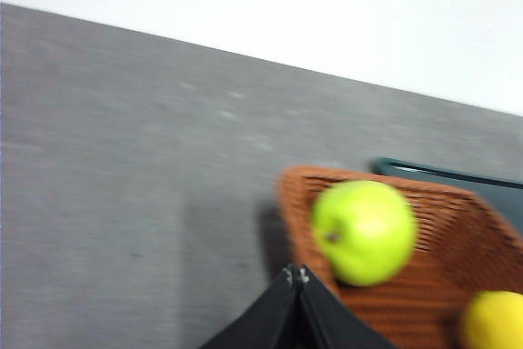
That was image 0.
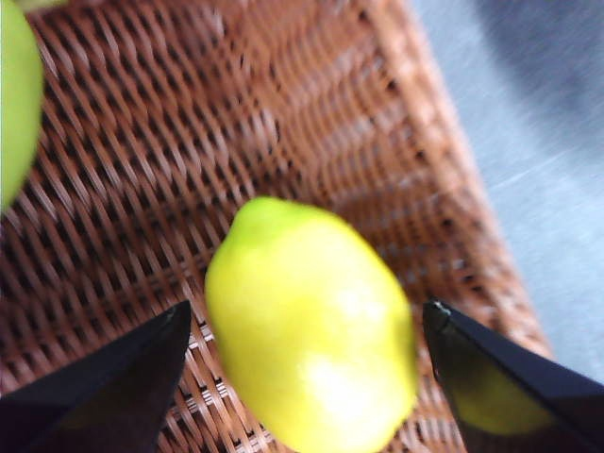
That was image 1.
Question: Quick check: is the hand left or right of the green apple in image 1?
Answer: right

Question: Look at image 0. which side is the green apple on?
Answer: right

